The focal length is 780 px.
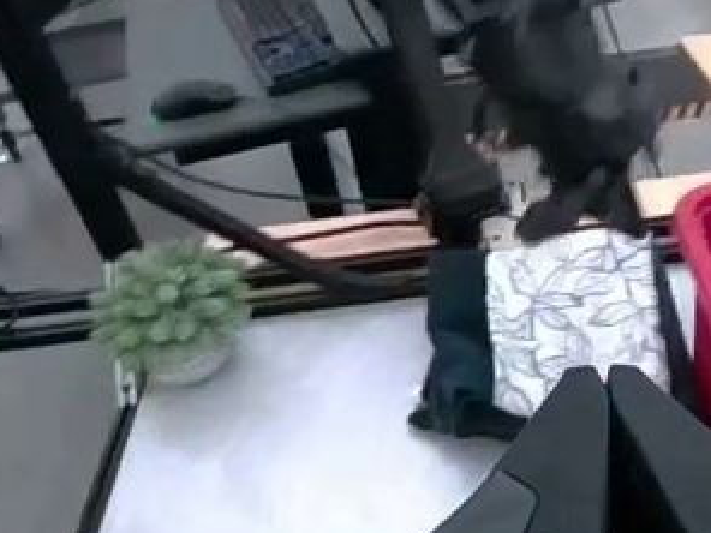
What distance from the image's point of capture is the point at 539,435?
3.08 inches

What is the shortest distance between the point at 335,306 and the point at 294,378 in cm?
11.1

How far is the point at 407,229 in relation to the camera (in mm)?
981

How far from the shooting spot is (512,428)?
69.4 centimetres

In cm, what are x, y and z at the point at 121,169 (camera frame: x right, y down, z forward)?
(-21.9, -9.4, 81.8)

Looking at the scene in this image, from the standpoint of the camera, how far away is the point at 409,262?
953 mm

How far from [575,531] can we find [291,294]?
889 millimetres

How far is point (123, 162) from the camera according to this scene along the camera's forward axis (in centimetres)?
82.0

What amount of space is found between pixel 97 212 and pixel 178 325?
142 millimetres

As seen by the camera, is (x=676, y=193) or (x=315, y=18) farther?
(x=315, y=18)

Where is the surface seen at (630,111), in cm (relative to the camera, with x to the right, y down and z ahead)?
(20.4, -11.6, 55.3)

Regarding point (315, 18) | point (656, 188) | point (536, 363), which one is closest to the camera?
point (536, 363)

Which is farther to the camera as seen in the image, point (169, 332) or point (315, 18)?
point (315, 18)

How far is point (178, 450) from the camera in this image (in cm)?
82.5

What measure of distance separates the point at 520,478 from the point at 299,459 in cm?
73.6

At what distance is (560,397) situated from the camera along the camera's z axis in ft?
0.286

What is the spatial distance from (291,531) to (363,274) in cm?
32.7

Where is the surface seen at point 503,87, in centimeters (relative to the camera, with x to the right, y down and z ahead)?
(11.0, -13.3, 56.8)

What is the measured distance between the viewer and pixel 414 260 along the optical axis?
952mm

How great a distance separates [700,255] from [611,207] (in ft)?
0.273

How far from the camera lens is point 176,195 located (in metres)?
0.844

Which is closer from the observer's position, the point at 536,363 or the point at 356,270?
the point at 536,363

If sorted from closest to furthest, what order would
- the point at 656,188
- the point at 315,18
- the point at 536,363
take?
the point at 536,363
the point at 656,188
the point at 315,18
